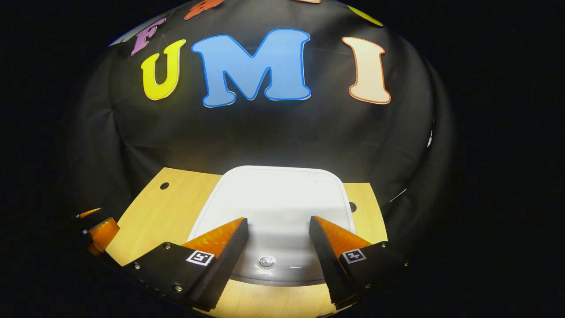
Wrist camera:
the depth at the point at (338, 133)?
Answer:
It's roughly 45.4 cm from the lens.
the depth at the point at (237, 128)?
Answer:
It's roughly 45.3 cm from the lens.
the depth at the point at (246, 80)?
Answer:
It's roughly 34.2 cm from the lens.
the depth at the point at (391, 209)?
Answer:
It's roughly 58.8 cm from the lens.
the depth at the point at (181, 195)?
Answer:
It's roughly 48.7 cm from the lens.
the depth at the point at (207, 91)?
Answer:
It's roughly 36.1 cm from the lens.
